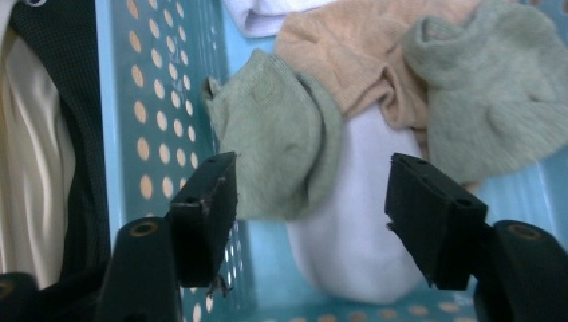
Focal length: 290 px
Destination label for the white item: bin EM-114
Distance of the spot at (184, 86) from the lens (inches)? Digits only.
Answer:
6.3
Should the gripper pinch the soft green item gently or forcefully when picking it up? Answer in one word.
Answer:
Gently
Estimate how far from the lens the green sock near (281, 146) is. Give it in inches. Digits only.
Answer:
5.3
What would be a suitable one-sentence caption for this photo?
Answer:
A black gripper reaches over soft fabric items lying in a light blue perforated basket.
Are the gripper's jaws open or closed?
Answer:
Open
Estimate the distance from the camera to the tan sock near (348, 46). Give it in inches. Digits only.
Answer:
6.6
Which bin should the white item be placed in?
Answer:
Bin EM-114
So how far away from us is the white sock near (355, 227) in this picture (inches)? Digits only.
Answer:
5.8
